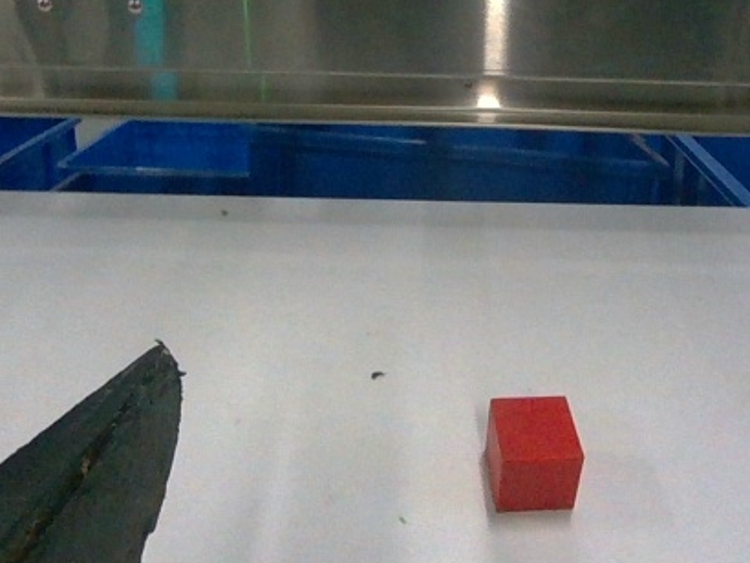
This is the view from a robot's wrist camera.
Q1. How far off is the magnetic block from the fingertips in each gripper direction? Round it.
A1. Right 1 in, then down 7 in, then forward 5 in.

